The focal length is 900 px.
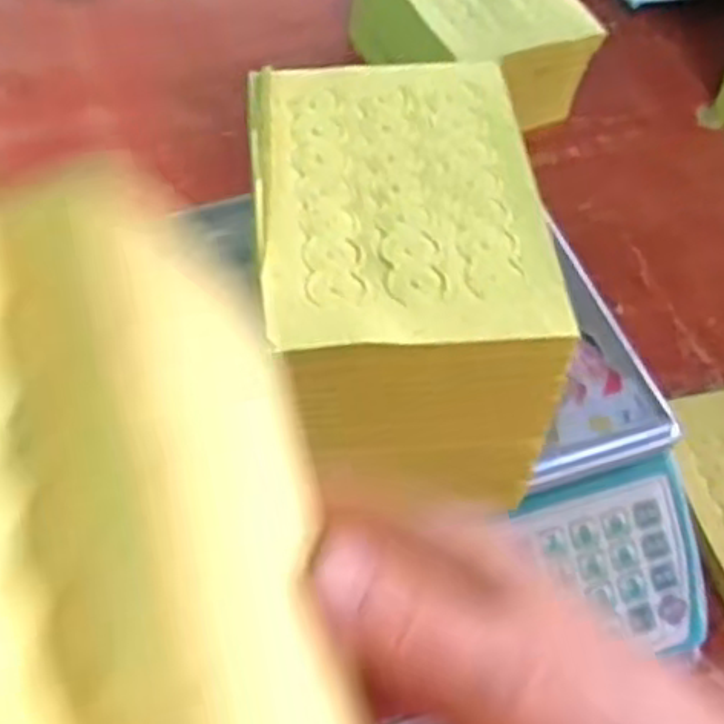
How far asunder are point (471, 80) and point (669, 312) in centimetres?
28.5

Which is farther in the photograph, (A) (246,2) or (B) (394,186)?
(A) (246,2)

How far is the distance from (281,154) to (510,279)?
0.374ft

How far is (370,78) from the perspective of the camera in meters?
0.424

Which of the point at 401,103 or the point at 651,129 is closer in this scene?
the point at 401,103

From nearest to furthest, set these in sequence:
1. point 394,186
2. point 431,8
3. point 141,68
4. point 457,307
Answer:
1. point 457,307
2. point 394,186
3. point 431,8
4. point 141,68

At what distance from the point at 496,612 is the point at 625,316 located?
45.3 centimetres

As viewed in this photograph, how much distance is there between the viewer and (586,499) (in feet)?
1.531

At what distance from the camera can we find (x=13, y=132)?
0.706 metres

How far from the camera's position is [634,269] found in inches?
25.99

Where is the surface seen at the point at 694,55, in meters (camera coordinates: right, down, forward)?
(0.278, -0.256, 0.792)

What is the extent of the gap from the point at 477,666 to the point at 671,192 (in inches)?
22.19

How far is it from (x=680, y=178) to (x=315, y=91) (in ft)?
1.283

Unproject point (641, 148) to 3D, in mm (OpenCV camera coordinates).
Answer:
(215, -164, 719)

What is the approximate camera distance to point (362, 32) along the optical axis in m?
0.752

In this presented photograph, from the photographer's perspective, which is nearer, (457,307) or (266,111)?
(457,307)

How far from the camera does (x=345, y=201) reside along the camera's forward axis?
37.9 centimetres

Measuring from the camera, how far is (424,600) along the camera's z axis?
217 millimetres

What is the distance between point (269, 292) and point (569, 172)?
1.399ft

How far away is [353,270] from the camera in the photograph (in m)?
0.358

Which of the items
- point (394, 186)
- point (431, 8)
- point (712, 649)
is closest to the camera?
point (394, 186)

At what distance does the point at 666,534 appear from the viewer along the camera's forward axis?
0.476 metres

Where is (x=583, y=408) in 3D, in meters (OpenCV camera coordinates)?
(0.114, 0.025, 0.472)
